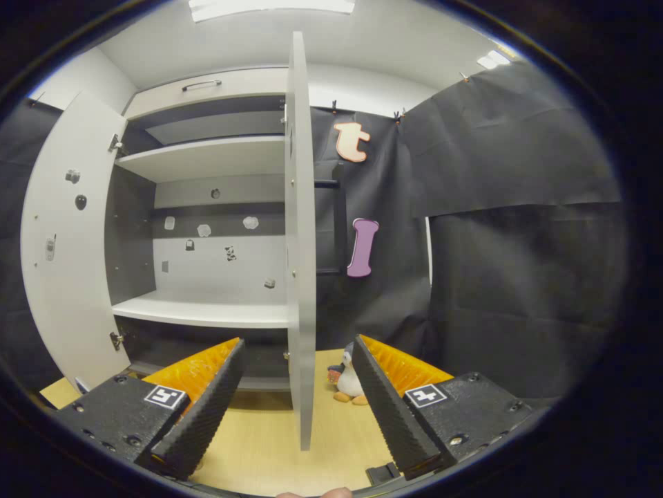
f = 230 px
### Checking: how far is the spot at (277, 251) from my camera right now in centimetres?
~71.5 cm

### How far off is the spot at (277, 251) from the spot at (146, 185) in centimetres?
~53.2 cm

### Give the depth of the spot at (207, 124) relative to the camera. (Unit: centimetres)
~50.1 cm

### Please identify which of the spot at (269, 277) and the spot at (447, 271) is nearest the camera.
the spot at (269, 277)

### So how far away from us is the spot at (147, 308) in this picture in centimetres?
~38.8 cm

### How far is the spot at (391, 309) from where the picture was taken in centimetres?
~103.9 cm

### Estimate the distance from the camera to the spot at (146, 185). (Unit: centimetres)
~50.4 cm

